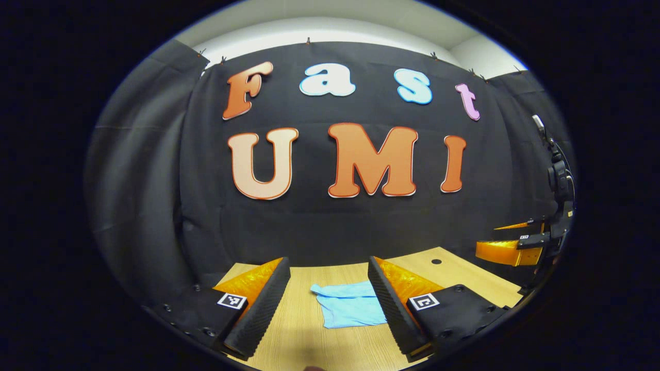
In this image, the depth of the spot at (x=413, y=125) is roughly 625 millimetres.
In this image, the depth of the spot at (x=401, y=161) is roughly 649 millimetres.
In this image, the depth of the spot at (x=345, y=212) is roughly 701 millimetres.
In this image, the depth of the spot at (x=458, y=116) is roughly 601 millimetres.
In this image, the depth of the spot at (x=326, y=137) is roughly 638 millimetres.
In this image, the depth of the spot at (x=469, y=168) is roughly 660 millimetres.
